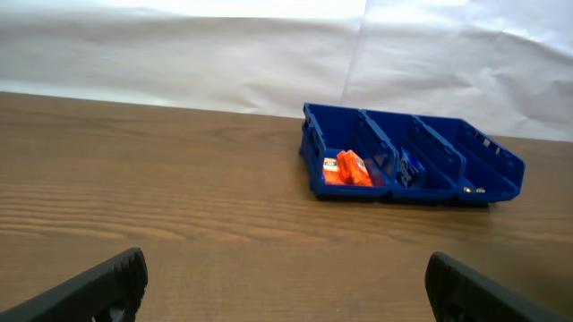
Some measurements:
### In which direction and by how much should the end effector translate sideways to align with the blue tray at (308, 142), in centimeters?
2.1 cm right or so.

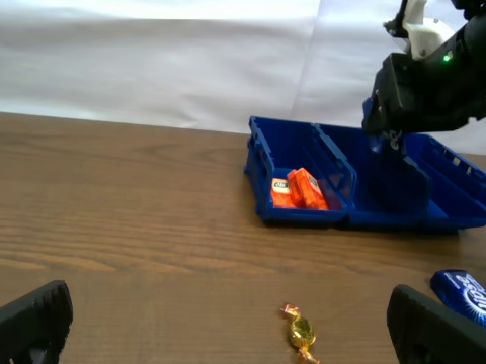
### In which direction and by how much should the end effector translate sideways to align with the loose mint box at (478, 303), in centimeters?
22.6 cm right or so.

